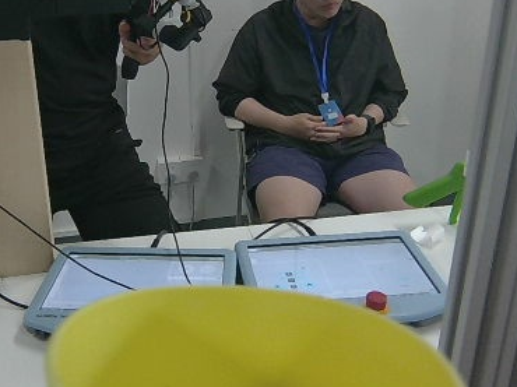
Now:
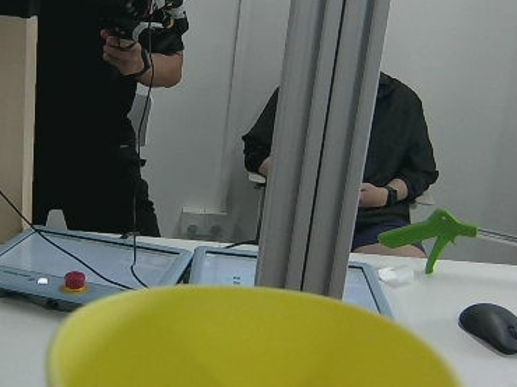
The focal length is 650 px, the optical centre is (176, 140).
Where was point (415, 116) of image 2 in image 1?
[381, 38]
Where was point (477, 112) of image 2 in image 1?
[429, 20]
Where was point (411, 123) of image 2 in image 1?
[378, 46]
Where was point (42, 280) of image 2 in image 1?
hidden
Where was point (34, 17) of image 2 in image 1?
[30, 35]
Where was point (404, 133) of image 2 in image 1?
[374, 59]
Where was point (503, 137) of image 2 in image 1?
[455, 41]
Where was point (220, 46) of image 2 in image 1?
out of view
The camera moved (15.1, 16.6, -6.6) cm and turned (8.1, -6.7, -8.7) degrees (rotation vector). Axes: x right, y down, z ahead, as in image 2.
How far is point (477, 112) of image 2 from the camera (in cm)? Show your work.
Match in image 1: (429, 20)
Lens distortion: small
With the camera's turn undone = (429, 20) rotated by (-8.1, 6.7, 8.7) degrees = (526, 156)
Shift in x = 526 − 477 = 49 px
Pixels from centre = 526 − 176 = 350 px
Depth = (focal length × move right − pixels from centre × move ahead) / shift = (650 × 15.1 − 350 × (-6.6)) / 49 = (9815 − (-2310)) / 49 = 12125 / 49 = 247.4 cm
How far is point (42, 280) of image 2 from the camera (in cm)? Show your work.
Match in image 1: hidden, so can't triangulate
Depth by eye ≈ 95.9 cm
